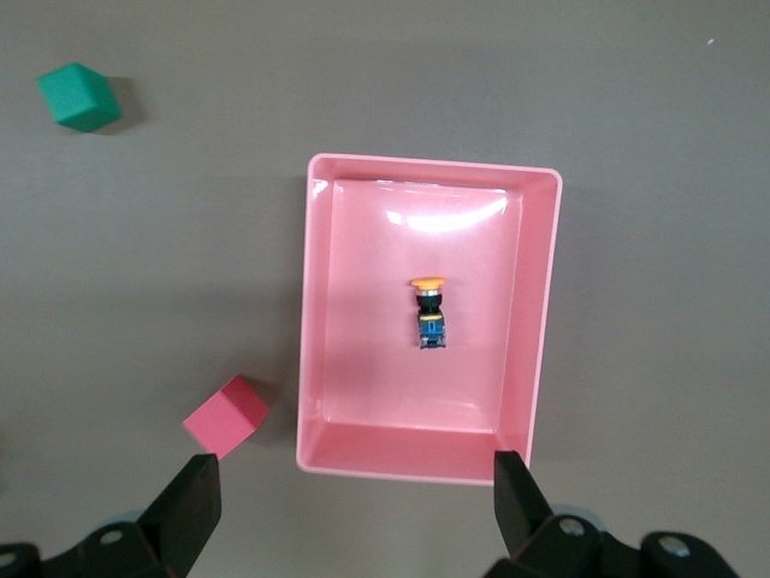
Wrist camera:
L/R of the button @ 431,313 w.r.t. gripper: right
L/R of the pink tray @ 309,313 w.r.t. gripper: left
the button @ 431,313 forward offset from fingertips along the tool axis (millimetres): 355
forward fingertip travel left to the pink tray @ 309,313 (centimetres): 32.4
